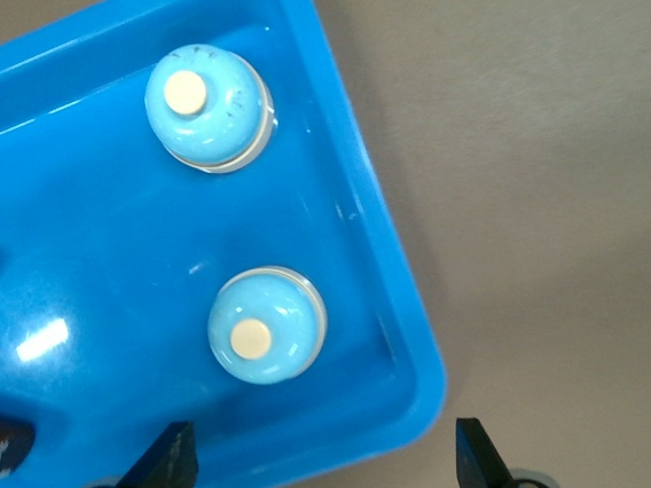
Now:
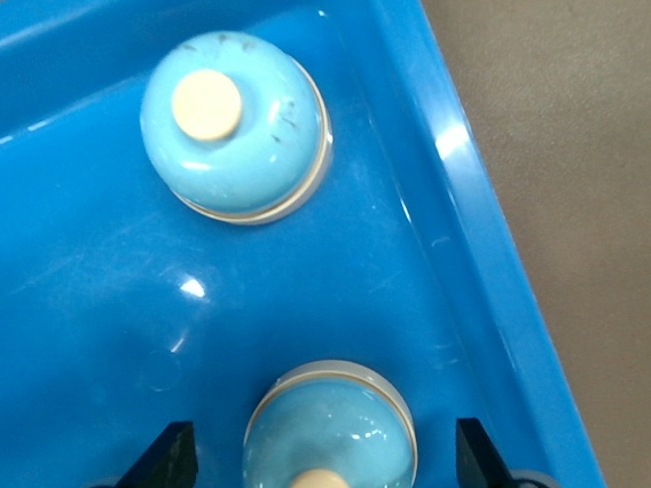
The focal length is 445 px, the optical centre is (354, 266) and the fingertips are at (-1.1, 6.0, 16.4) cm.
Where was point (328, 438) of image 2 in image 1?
[261, 304]
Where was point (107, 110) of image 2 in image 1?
[121, 93]
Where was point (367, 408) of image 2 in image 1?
[290, 293]
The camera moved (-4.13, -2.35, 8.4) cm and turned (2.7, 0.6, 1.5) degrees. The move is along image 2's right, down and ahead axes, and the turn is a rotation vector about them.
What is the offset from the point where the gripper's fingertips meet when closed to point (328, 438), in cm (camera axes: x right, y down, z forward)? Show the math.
Same point in image 1: (261, 304)
Lens distortion: small
Corrected for the turn = (261, 304) rotated by (-2.7, -0.6, -1.5) degrees = (257, 328)
Disparity in y = 328 - 438 = -110 px
Pixels from centre = 328 - 266 = 62 px
Depth = (focal length · move down - pixels from centre · move ahead) / disparity = (445 · (-2.35) - 62 · 8.4) / (-110) = (-1045.75 - 520.8) / (-110) = -1566.55 / (-110) = 14.2 cm
Right of the camera = (x - centre x) · depth / focal length = (328 - 354) · 14.2 / 445 = -0.8 cm
Down from the camera = (y - centre y) · depth / focal length = (438 - 266) · 14.2 / 445 = 5.5 cm
Offset = (right, down, depth) - fingertips = (-0.8, 5.5, 14.2) - (-1.1, 6.0, 16.4) = (0.3, -0.5, -2.2) cm
Between the fingers? yes
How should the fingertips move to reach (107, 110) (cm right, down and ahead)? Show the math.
Same point in image 1: (121, 93)
Lens distortion: small, but there's too little parallax to triangulate reliably
Depth by eye ≈ 17.1 cm
Right of the camera ≈ -9.6 cm
Down from the camera ≈ -6.1 cm
Offset = (right, down, depth) - fingertips = (-9.6, -6.1, 17.1) - (-1.1, 6.0, 16.4) = (-8.5, -12.1, 0.7) cm
Between the fingers? no
